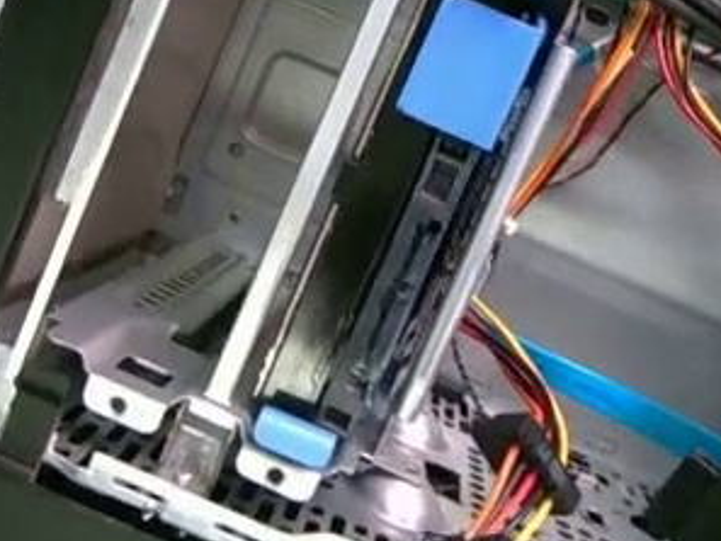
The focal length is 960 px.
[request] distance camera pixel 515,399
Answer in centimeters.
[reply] Somewhere near 36 cm.
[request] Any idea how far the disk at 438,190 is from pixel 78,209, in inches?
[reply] Looks like 3 in.
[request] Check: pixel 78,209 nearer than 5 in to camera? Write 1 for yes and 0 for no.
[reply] 0
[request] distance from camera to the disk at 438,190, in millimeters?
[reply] It's roughly 198 mm from the lens.
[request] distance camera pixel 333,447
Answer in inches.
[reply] Somewhere near 8 in.
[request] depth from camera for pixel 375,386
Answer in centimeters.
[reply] About 21 cm from the camera.
